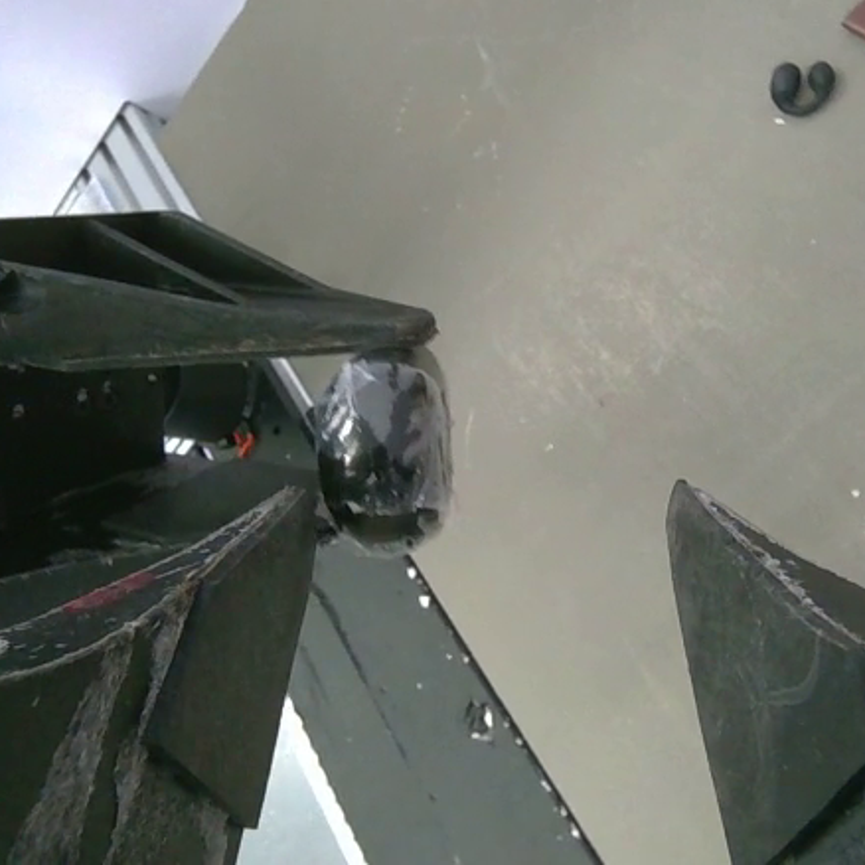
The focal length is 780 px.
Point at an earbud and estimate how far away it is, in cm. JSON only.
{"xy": [785, 79], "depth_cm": 33.8}
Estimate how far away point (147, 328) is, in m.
0.14
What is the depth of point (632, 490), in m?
0.36
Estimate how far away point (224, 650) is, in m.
0.10
